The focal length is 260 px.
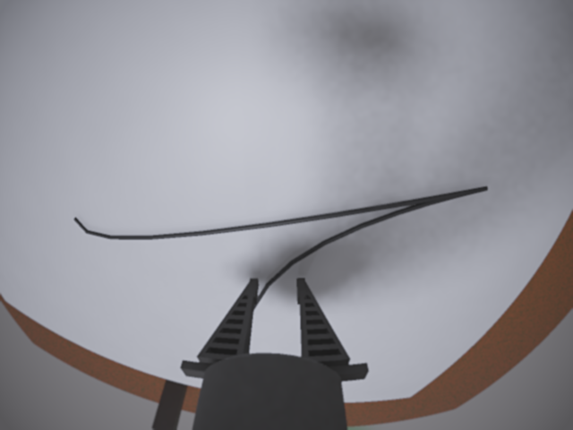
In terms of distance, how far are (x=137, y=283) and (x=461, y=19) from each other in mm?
294

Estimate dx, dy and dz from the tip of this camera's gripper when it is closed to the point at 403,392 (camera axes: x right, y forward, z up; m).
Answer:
(0.193, 0.137, -0.238)

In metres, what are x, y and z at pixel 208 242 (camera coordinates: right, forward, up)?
(-0.051, 0.161, -0.018)

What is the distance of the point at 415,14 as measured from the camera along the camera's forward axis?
0.089 m

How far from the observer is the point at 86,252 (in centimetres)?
17.4

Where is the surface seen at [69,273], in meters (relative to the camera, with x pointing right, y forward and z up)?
(-0.224, 0.192, -0.061)

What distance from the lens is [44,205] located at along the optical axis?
15.1cm

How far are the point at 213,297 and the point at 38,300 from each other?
0.317 meters

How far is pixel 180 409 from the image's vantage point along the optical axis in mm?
1686

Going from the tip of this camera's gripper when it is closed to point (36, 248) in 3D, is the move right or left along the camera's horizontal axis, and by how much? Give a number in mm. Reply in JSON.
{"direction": "left", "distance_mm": 263}

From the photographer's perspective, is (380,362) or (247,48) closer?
(247,48)

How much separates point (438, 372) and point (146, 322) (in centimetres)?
38.6

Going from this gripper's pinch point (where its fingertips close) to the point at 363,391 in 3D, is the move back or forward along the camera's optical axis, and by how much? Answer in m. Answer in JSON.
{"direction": "forward", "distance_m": 0.121}

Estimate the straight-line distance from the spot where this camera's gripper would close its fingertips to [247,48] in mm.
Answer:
144

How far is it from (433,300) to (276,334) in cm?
14.3

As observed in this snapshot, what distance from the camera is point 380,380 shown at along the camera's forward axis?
0.273m

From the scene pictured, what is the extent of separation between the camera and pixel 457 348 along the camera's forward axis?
24.2cm

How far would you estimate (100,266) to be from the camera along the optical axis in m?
0.181

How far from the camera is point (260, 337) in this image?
0.708 feet

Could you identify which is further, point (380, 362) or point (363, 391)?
point (363, 391)

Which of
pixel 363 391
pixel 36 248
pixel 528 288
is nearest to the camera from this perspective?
pixel 36 248

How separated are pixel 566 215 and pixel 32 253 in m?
0.563

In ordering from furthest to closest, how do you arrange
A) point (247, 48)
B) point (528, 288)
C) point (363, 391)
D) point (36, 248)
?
point (528, 288), point (363, 391), point (36, 248), point (247, 48)

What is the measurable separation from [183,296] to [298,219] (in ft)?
0.397

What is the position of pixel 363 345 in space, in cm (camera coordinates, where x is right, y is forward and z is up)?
(7.6, 22.2, -12.9)

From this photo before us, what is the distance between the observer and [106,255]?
0.570 ft
